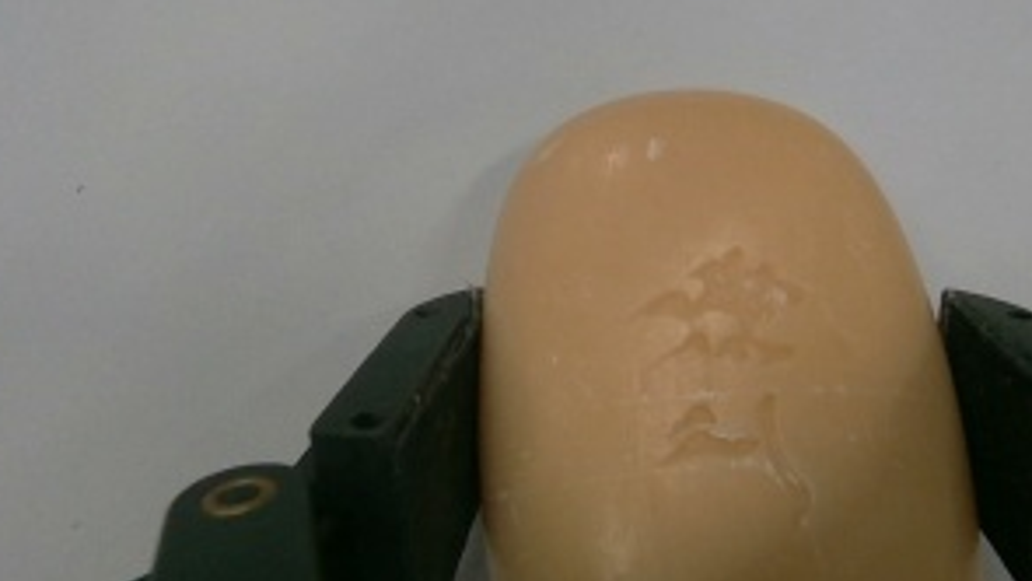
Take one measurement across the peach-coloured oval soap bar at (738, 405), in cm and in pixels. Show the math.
Physical size ≈ 5.0 cm
Endpoints: (484, 405), (953, 405)
Size in the image = 953 - 484 = 469 px
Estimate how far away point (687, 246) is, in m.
0.080
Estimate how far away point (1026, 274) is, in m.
0.117
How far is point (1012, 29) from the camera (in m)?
0.135
